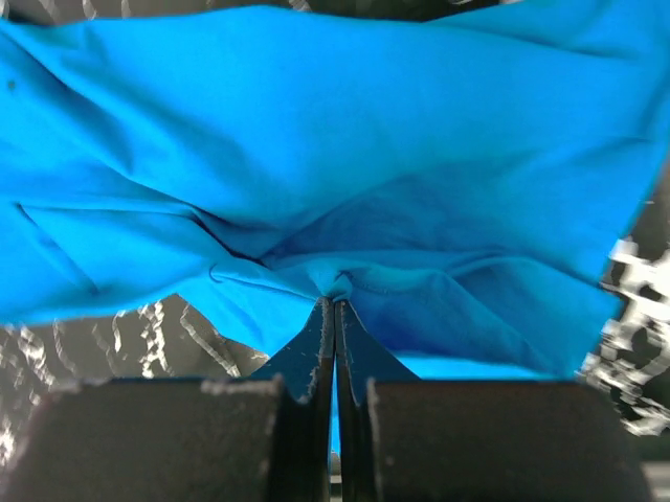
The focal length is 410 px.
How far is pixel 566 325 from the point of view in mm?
204

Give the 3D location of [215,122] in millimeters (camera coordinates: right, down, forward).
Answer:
(-65, -70, 215)

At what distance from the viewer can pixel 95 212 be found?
9.62 inches

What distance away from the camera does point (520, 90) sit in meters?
0.181

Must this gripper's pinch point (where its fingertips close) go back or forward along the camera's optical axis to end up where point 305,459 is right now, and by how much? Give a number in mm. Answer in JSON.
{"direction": "back", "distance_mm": 93}

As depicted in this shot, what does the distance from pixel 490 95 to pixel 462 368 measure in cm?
12.7

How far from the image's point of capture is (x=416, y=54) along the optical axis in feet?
0.602

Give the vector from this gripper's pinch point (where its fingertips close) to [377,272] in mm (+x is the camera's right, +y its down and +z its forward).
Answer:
(20, -12, 43)

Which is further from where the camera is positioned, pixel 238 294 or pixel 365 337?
pixel 238 294

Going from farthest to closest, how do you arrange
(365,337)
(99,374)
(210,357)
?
(99,374)
(210,357)
(365,337)

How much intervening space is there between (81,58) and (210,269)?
0.446 feet

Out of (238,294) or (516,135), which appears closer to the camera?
(516,135)

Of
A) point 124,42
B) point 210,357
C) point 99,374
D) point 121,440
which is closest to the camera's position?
point 121,440

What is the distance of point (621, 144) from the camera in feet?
0.596

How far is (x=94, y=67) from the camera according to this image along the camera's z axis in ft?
0.724

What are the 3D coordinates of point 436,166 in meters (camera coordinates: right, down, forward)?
(0.048, -0.044, 0.203)

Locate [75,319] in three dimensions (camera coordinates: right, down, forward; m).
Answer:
(-0.218, 0.053, 0.336)

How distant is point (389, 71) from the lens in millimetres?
189

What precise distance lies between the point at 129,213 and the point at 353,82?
0.489 ft

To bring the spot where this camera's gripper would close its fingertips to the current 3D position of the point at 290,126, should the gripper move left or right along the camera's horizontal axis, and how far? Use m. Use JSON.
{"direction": "left", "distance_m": 0.023}

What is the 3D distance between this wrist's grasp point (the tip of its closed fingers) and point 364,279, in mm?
48

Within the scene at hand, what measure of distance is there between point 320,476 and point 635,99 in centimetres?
19.8

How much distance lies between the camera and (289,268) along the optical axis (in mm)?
206

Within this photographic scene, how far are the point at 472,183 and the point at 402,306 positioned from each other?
0.070 m

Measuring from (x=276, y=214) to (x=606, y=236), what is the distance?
0.540 feet

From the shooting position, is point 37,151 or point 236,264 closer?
point 236,264

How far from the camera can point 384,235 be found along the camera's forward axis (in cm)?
20.9
